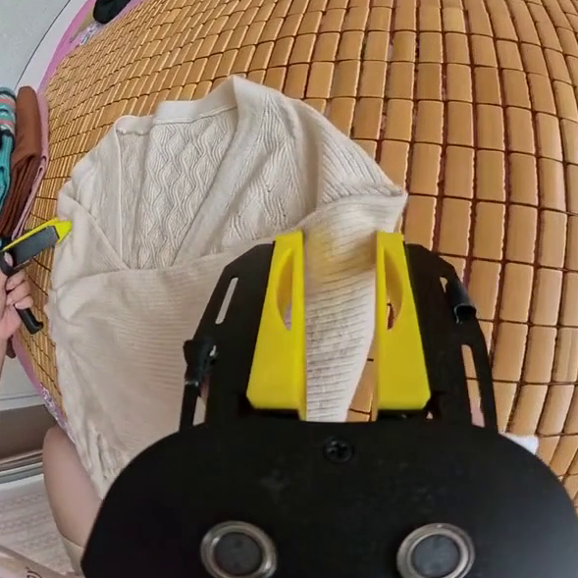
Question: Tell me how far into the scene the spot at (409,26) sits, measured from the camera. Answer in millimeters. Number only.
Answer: 150

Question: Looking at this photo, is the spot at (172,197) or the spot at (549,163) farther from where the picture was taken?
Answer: spot at (172,197)

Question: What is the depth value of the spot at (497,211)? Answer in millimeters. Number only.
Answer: 139

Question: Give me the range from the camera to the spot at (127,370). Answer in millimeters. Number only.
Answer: 255

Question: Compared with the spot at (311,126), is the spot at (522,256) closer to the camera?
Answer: Yes

